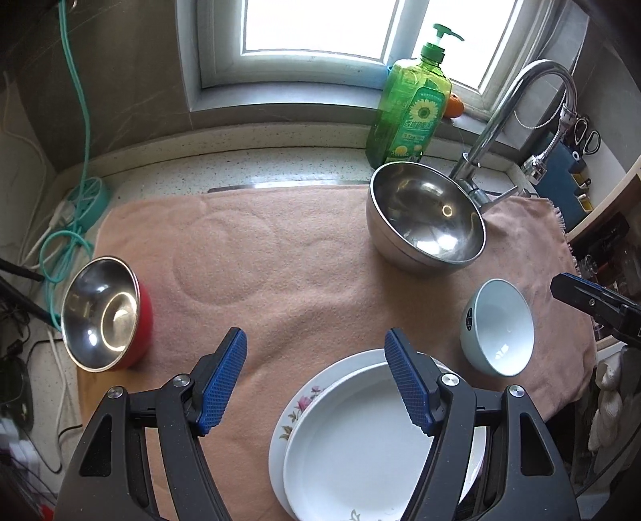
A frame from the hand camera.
1. How far is the desk at (240, 168) from where the picture was taken, in cm? Round it. Digits only.
37
2. Which of these two is further from the camera: the plain white plate at (360, 453), the pink towel at (289, 256)?
pink towel
3. Given pixel (198, 160) and pixel (109, 257), return the one farther from the camera.
pixel (198, 160)
